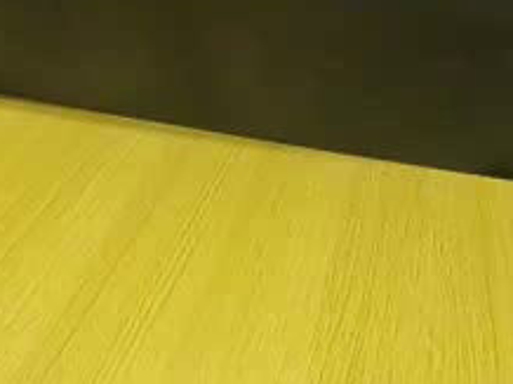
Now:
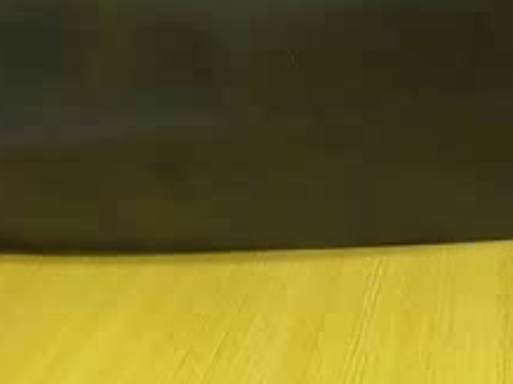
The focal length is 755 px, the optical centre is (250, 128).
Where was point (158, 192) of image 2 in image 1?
[23, 39]
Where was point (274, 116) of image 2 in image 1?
out of view
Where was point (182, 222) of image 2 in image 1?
[39, 76]
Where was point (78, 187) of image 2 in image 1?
out of view
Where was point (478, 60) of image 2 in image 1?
out of view
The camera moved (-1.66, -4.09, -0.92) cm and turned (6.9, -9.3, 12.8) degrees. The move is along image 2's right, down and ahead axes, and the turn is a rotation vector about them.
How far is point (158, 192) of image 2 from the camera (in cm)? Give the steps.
Same point in image 1: (23, 39)
Lens distortion: too large to triangulate
Estimated depth ≈ 69.0 cm
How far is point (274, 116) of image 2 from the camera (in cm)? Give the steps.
Same point in image 1: out of view, so can't triangulate
Estimated depth ≈ 61.4 cm
